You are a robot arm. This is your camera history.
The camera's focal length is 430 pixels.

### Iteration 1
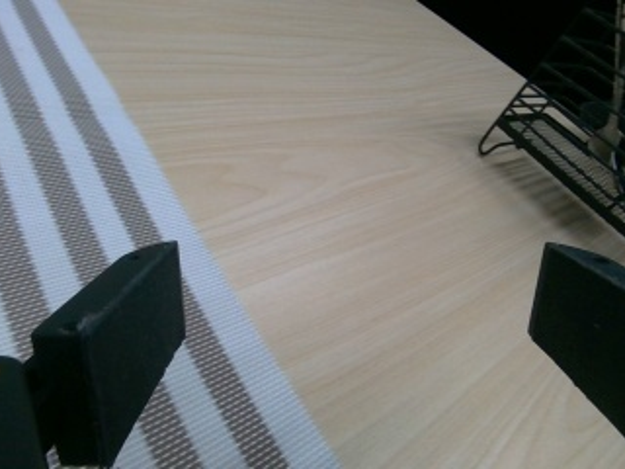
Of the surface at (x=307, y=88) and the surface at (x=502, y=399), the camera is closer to the surface at (x=502, y=399).

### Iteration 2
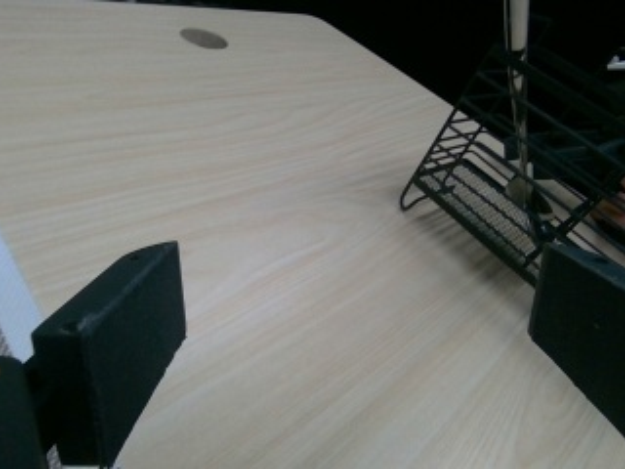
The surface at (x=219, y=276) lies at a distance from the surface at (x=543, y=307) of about 17 centimeters.
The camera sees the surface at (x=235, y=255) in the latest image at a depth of 24 centimeters.

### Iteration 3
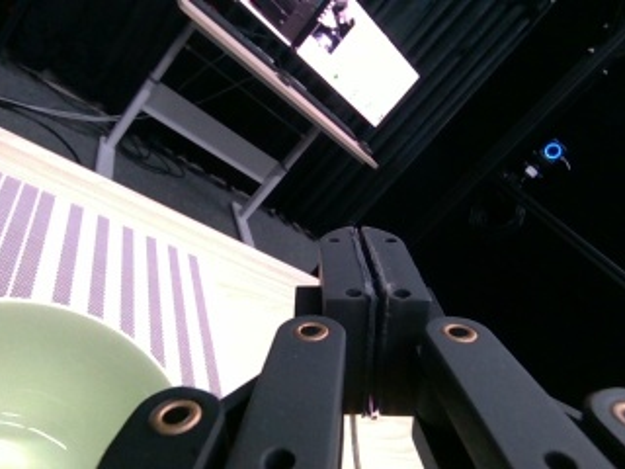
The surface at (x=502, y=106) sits 157 centimeters from the camera.
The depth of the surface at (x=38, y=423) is 19 centimeters.
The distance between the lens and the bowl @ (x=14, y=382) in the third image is 18 centimeters.
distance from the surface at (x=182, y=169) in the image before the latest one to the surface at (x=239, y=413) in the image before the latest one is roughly 17 centimeters

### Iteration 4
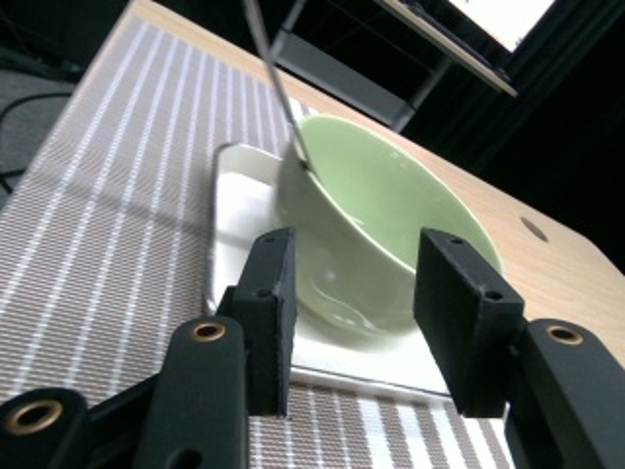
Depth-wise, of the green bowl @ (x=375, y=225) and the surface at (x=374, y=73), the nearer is the green bowl @ (x=375, y=225).
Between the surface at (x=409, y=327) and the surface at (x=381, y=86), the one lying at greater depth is the surface at (x=381, y=86).
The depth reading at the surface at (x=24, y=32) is 136 centimeters.

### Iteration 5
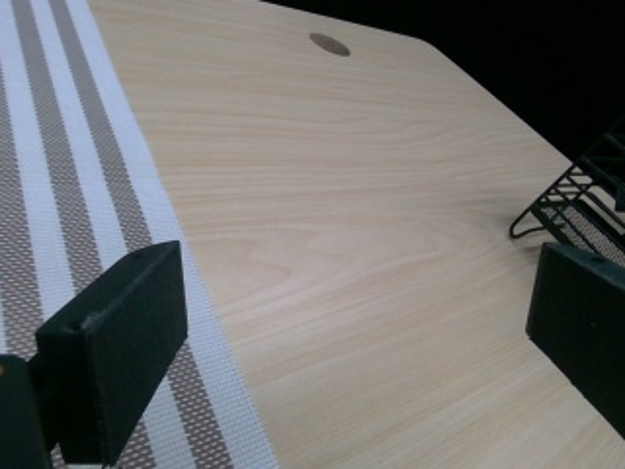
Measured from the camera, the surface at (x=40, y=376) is 6 centimeters away.
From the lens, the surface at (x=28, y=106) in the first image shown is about 20 centimeters away.
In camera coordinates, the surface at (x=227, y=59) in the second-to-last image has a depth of 41 centimeters.
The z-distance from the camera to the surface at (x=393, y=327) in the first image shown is 18 centimeters.
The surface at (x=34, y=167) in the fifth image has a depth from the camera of 20 centimeters.
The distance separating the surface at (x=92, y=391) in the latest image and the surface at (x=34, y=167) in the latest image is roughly 17 centimeters.
